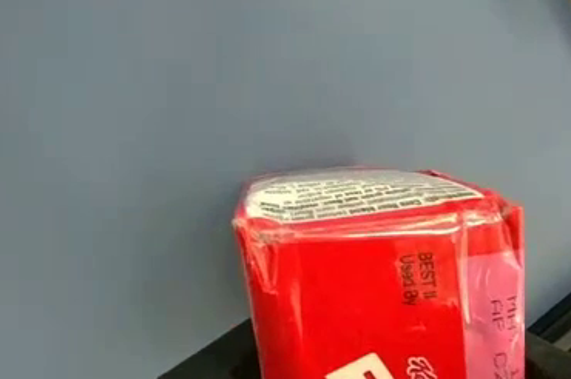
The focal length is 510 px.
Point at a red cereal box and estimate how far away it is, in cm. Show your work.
Pixel: (381, 248)
Endpoints: (262, 355), (522, 351)
Size in pixels = √((522 − 262)² + (355 − 351)²) = 260 px
True size ≈ 4.0 cm
Depth = focal length × true size / size in pixels = 510 × 4.0 / 260 = 7.8 cm
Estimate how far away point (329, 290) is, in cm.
7.2
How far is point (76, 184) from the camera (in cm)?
17.5
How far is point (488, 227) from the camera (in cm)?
7.1
